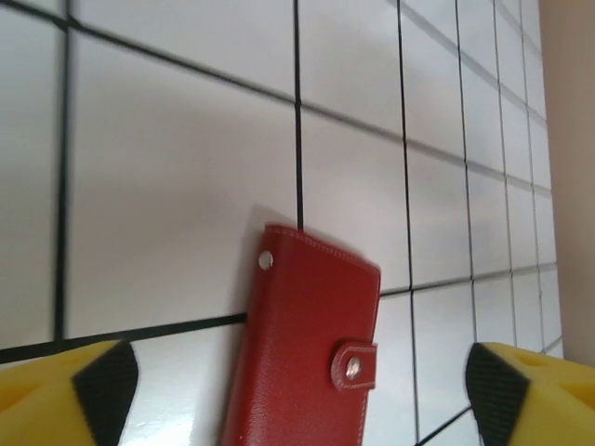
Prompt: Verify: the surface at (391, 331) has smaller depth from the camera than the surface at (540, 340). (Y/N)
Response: Y.

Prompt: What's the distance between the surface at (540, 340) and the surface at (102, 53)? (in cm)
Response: 51.2 centimetres.

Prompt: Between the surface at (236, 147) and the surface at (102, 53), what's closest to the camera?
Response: The surface at (102, 53).

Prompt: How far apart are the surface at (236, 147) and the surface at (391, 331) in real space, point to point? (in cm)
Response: 14.6 centimetres.

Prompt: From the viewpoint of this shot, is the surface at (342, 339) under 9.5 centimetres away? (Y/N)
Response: N.

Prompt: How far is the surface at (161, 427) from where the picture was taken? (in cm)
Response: 12.6 centimetres.

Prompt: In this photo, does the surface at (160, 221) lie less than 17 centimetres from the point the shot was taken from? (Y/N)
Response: Y.

